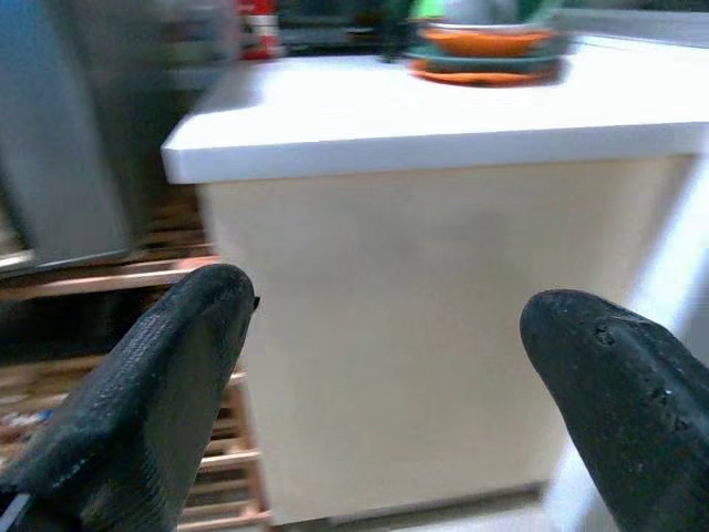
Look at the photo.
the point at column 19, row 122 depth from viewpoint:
398 mm.
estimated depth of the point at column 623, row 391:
68 mm.
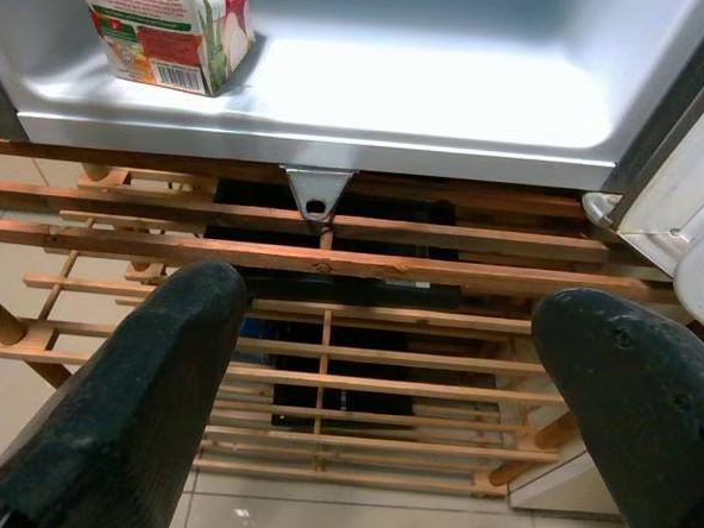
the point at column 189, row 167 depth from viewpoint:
307 mm.
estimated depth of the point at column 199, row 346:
75 mm.
